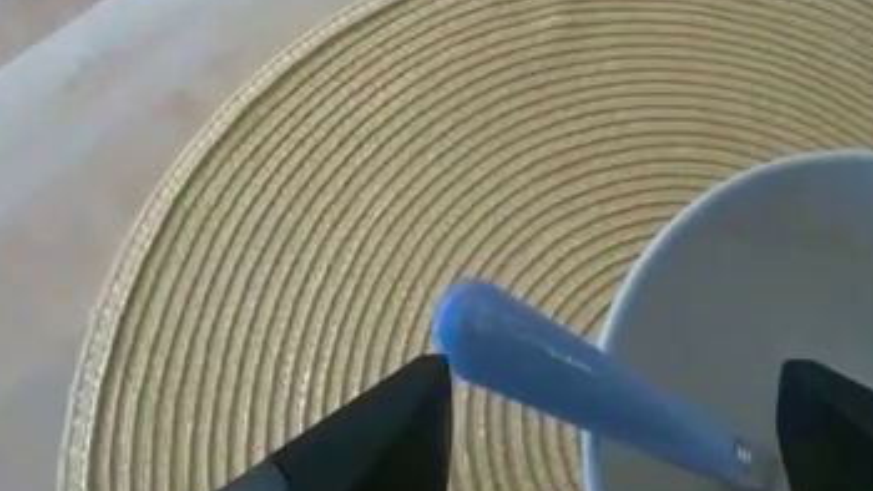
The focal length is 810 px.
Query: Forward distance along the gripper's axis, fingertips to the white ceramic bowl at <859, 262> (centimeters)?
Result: 14.1 cm.
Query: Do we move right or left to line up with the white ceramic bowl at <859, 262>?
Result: Right.
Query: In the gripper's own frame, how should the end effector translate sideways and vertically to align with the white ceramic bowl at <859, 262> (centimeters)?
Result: 8.4 cm to the right, 3.1 cm down.
